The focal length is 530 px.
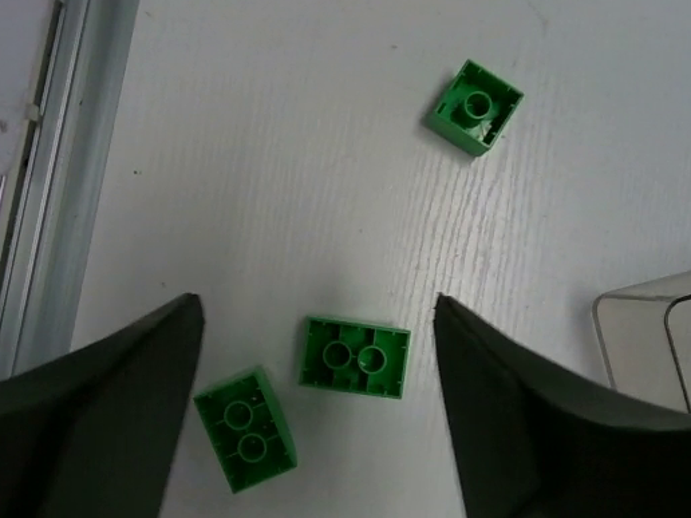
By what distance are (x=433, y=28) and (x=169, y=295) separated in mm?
191

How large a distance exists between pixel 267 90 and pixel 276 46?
0.077ft

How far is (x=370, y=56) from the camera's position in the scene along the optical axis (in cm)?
26.7

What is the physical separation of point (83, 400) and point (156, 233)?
0.192 m

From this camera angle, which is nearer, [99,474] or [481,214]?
[99,474]

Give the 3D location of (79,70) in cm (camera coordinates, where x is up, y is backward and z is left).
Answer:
(9.8, -26.6, 13.8)

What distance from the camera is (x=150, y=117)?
0.867ft

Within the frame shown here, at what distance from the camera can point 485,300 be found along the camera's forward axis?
0.264 meters

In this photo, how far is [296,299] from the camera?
0.263m

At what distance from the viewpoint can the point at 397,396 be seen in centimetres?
24.0

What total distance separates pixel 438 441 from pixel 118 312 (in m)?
0.172

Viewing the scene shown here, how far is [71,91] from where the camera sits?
0.266 meters

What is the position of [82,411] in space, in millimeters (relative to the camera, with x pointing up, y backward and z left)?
(-24, -82, 41)

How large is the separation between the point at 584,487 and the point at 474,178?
0.713ft

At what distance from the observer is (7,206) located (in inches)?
10.22

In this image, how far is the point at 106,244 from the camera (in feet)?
0.862

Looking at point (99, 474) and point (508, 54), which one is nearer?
point (99, 474)

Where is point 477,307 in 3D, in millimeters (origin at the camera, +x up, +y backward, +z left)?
(-24, -264, -66)

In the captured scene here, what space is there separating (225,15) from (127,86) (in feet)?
0.204

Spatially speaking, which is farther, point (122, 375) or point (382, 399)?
point (382, 399)

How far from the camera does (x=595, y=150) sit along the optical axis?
26.7 centimetres
